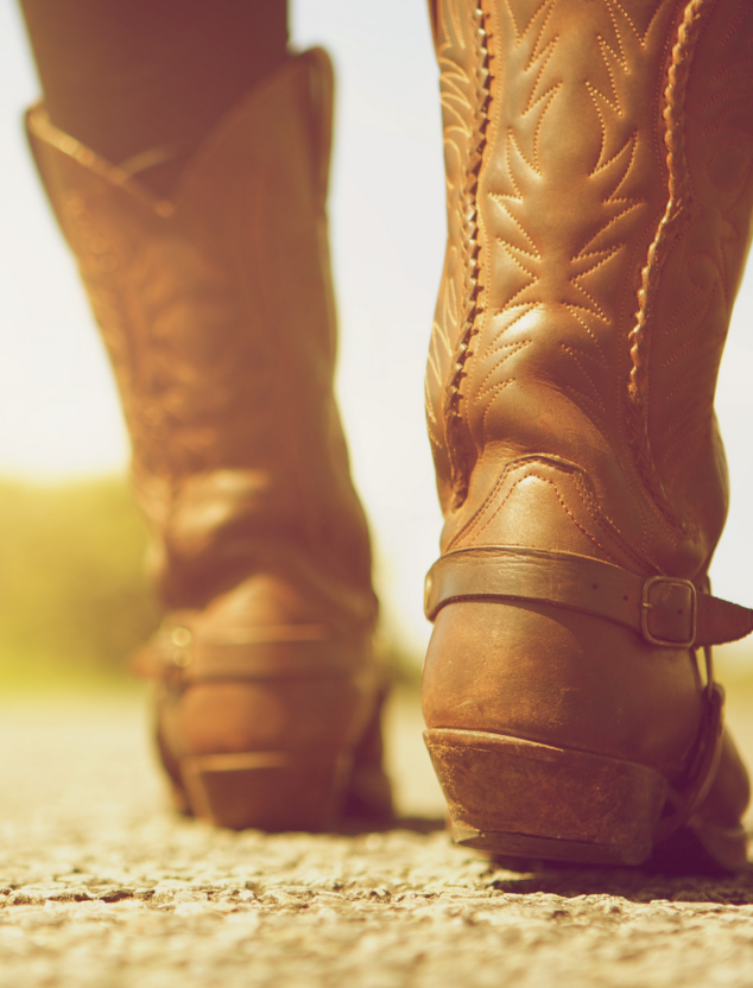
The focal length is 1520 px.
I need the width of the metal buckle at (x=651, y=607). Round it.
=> 2 cm
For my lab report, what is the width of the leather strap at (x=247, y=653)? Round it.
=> 2 cm
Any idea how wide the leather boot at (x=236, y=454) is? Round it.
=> 9 cm
